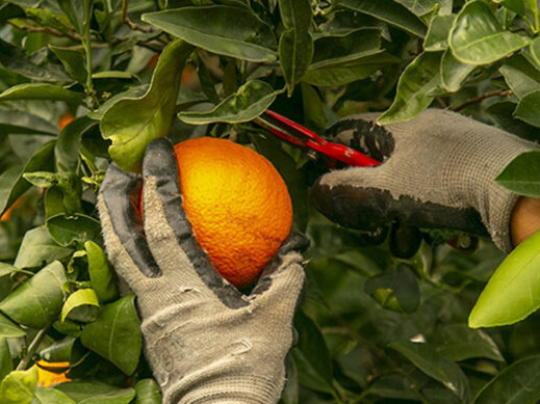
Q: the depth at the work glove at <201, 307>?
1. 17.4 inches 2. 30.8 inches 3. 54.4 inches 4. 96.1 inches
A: 2.
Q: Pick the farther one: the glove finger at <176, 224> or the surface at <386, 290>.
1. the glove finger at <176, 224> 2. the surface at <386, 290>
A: 2.
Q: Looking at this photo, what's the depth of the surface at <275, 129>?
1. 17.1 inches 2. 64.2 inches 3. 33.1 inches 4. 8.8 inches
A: 3.
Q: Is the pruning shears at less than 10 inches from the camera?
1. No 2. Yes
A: 1.
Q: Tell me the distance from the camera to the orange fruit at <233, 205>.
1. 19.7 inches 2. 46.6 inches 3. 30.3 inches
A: 3.
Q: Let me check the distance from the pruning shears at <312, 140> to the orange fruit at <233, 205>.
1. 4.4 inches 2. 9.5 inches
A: 1.
